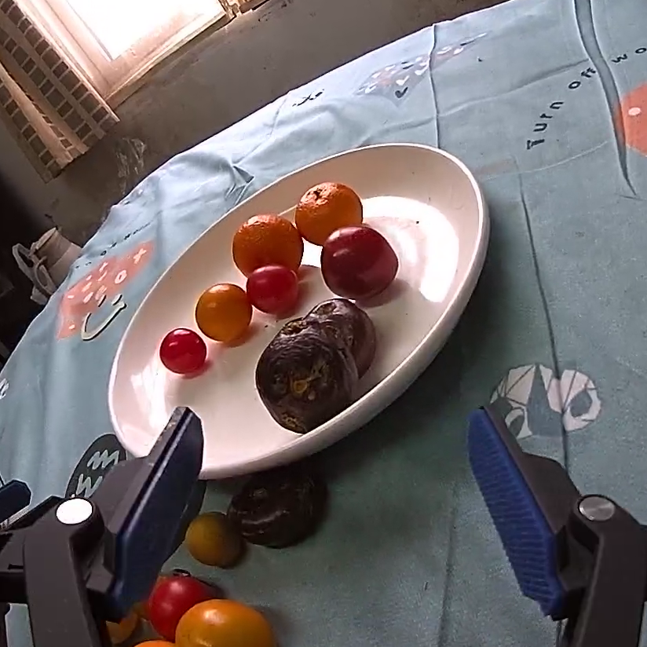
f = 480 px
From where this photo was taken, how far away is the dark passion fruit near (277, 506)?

18.2 centimetres

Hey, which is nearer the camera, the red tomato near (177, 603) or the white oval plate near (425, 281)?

The red tomato

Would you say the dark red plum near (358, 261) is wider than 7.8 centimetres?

No

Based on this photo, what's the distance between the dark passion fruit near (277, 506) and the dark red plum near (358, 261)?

12.6 centimetres

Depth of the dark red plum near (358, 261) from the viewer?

24.5 centimetres

